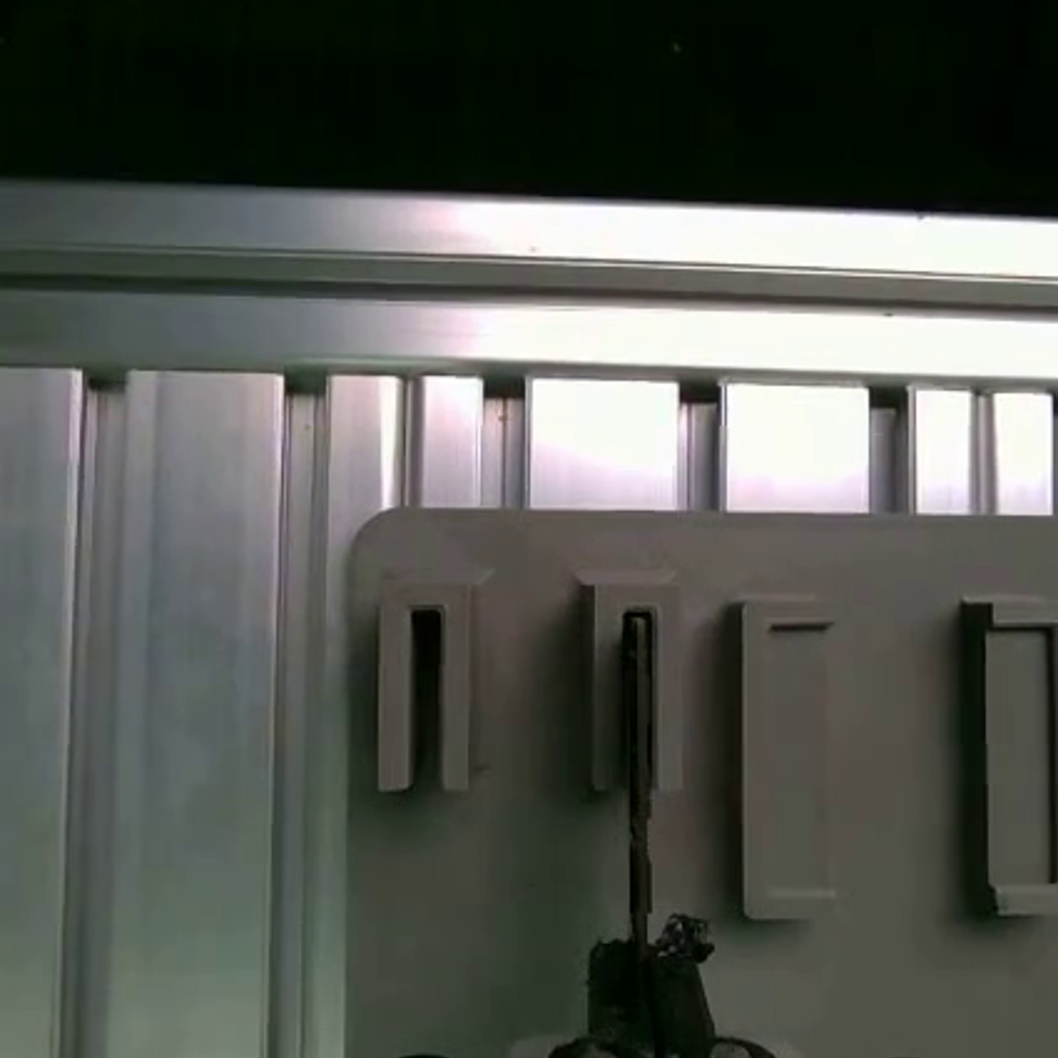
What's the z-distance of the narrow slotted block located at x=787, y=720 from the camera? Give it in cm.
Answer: About 18.4 cm.
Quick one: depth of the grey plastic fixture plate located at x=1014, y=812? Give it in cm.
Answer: About 18.5 cm.
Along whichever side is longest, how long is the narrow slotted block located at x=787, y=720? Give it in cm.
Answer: About 5.8 cm.
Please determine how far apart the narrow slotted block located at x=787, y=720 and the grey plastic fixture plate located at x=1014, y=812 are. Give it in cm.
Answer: About 4.7 cm.
